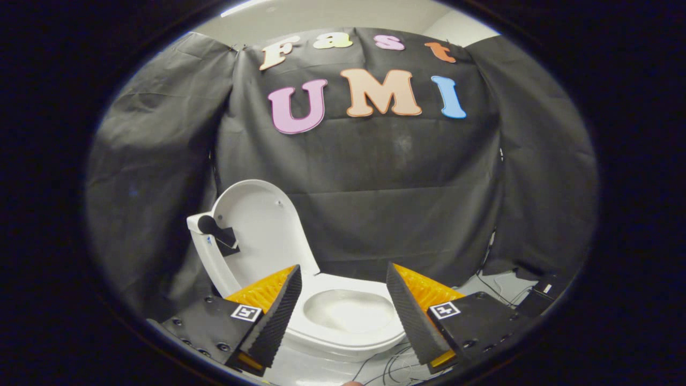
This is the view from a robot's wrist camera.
Input: How far is the black fitting at (220,231) to the spot at pixel (454,233)?
a) 0.624 meters b) 1.019 meters c) 1.665 meters d) 0.382 meters
Output: b
Input: What depth does the camera see the spot at pixel (383,204) at?
a) 1.124 meters b) 1.582 meters c) 0.799 meters
Output: c
Input: Who is nearer to the camera, the black fitting at (220,231) or the spot at pixel (338,170)?
a) the black fitting at (220,231) b) the spot at pixel (338,170)
Output: a
Input: Distance to the spot at pixel (454,233) exceeds distance to the spot at pixel (351,115) by how much?
a) 0.126 meters b) 0.076 meters c) 0.207 meters d) 0.046 meters
Output: a
Input: Is the camera more than 1.9 meters away from the spot at pixel (356,149)?
a) Yes b) No
Output: b
Input: How far away does the spot at pixel (227,96) sit from the point where this was shot?
a) 1.047 meters b) 0.660 meters c) 0.415 meters d) 1.662 meters
Output: b
